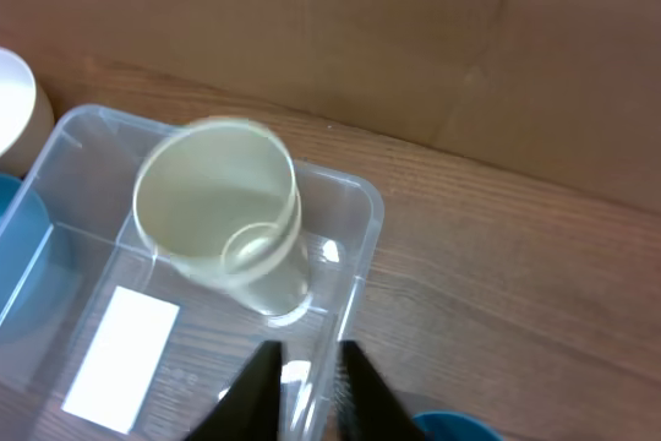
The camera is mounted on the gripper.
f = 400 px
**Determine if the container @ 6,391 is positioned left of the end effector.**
yes

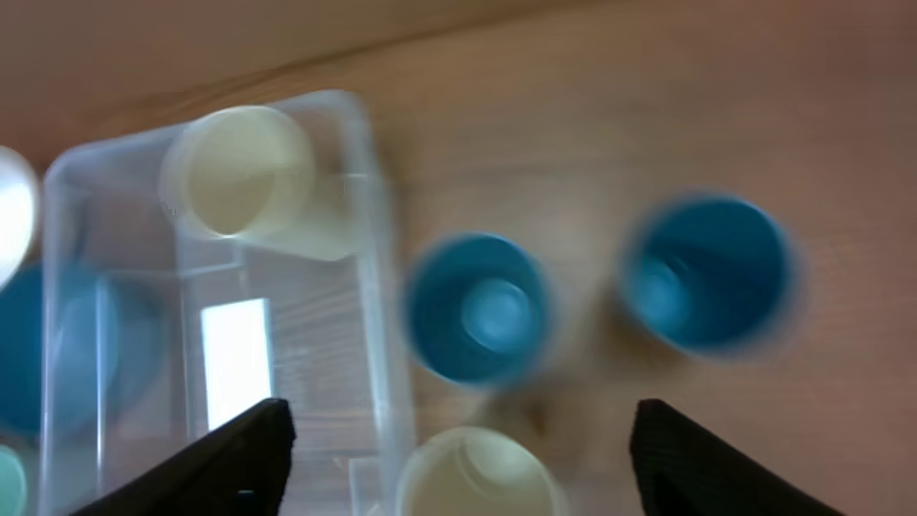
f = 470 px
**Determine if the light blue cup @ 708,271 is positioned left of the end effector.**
no

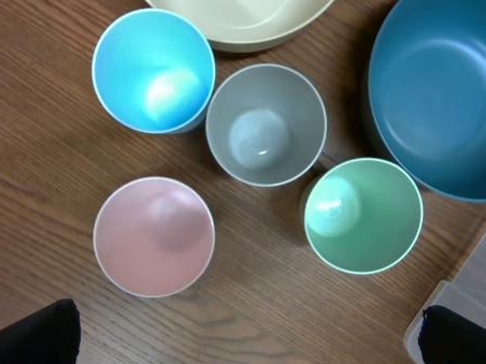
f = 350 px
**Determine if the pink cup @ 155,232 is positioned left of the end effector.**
yes

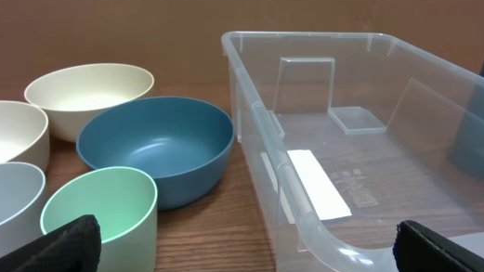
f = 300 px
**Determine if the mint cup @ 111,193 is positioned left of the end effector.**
yes

